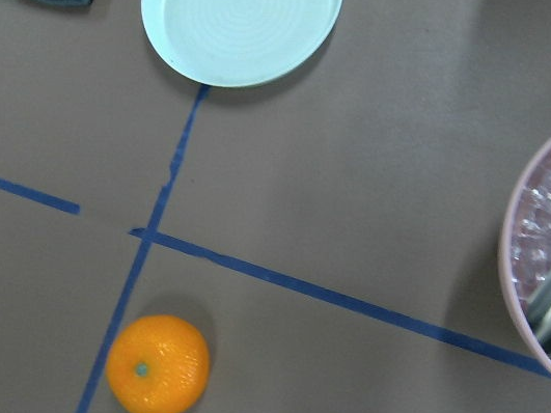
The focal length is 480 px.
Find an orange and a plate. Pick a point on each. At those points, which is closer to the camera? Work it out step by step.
Orange: at (158, 364), depth ≈ 33.9 cm
Plate: at (227, 32), depth ≈ 43.6 cm
Depths: 33.9 < 43.6
Closer to the camera: orange
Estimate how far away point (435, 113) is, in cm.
39.7
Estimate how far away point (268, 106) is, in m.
0.42
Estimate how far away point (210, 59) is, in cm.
43.1
